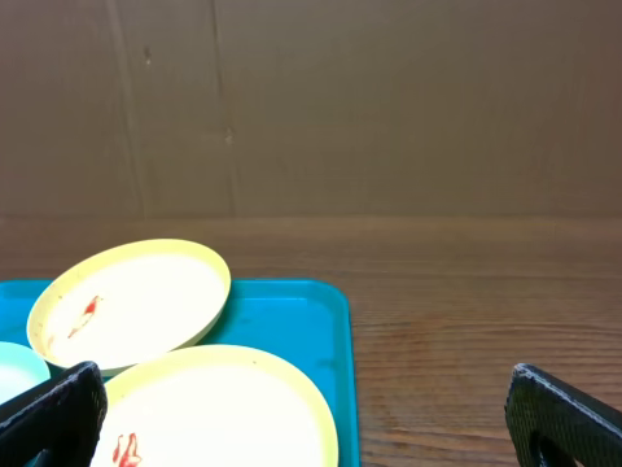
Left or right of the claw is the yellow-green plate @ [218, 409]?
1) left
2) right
1) left
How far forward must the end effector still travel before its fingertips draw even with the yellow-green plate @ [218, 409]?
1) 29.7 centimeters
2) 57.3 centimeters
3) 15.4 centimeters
3) 15.4 centimeters
